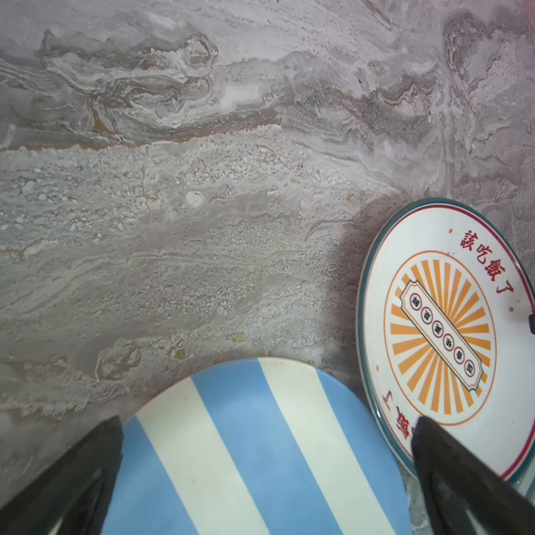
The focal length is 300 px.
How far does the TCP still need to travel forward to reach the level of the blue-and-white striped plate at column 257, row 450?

44 mm

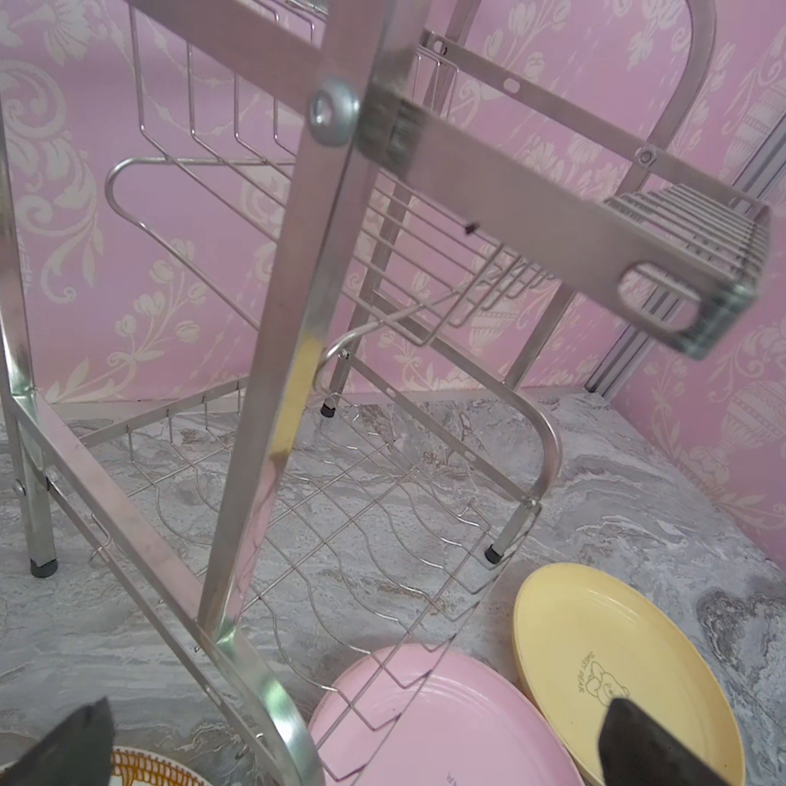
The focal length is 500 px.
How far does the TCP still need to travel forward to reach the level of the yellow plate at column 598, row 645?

266 mm

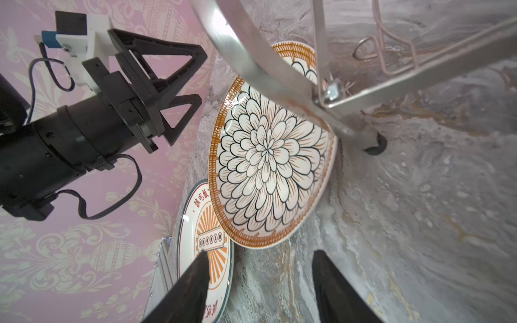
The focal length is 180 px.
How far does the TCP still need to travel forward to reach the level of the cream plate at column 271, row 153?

141 mm

